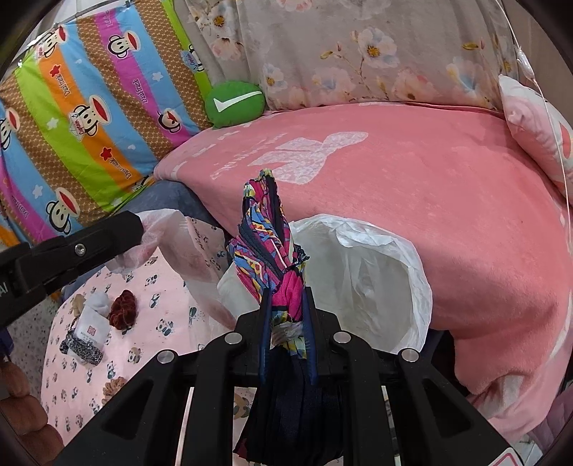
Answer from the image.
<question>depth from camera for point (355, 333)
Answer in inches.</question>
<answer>around 15.7 in</answer>
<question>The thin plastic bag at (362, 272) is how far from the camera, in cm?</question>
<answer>around 32.9 cm</answer>
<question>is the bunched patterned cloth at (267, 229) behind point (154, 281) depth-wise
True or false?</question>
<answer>false</answer>
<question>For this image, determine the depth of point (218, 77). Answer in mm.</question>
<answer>around 1040 mm</answer>
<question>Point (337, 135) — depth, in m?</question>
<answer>around 0.530 m</answer>
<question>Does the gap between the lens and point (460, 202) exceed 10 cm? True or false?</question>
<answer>true</answer>
